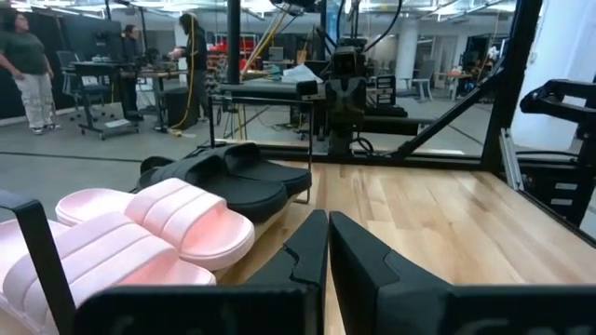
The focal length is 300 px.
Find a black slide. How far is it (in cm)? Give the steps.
Pixel: (247, 164)
Edges: (216, 148), (310, 185)
Span in the image = sqrt((310 - 216)^2 + (185 - 148)^2) = 101 px
True span: about 16.0 cm
Distance = focal length * true span / span in the image = 300 * 16.0 / 101 = 47.5 cm
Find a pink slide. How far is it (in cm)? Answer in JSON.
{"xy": [184, 214], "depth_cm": 27.9}
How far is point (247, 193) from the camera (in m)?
0.40
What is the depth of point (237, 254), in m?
0.28
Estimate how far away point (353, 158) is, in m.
0.72
